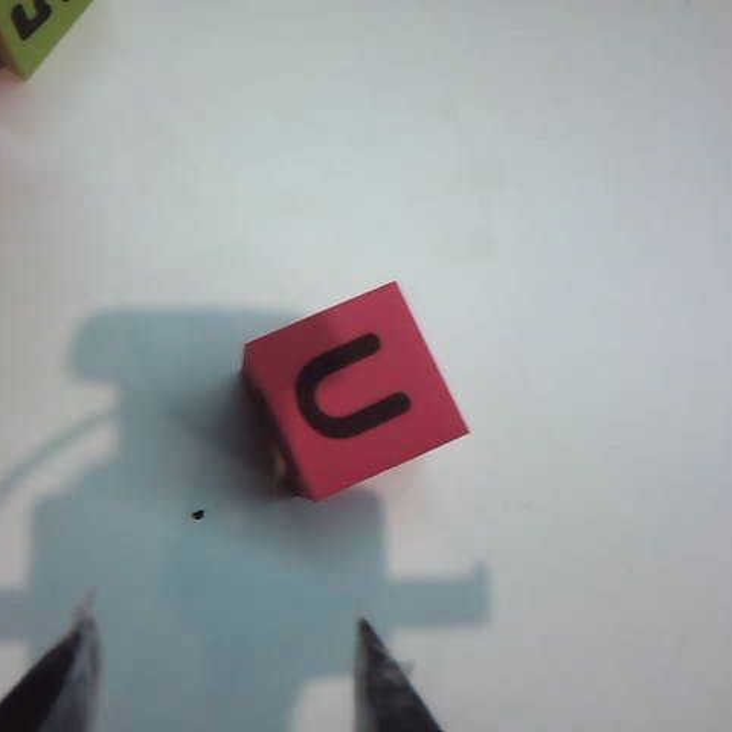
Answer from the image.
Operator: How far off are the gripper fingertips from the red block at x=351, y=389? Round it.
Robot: 0.11 m
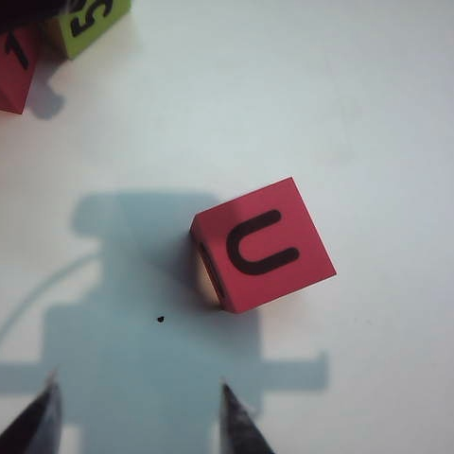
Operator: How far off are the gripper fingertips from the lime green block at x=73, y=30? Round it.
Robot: 0.21 m
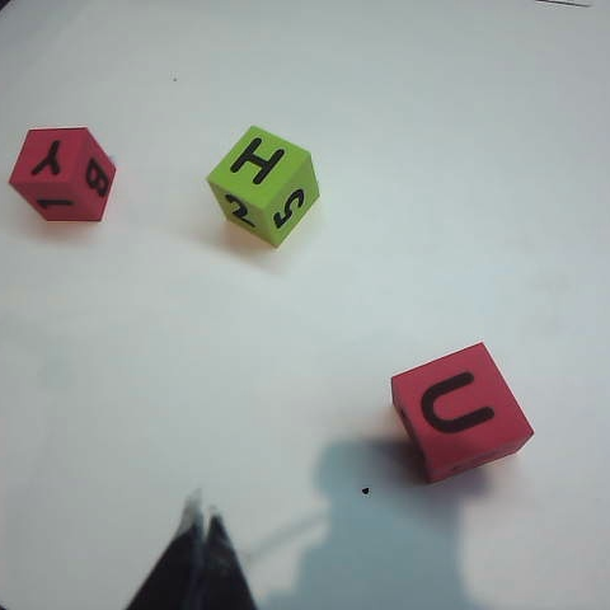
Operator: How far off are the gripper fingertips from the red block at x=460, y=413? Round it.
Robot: 0.22 m
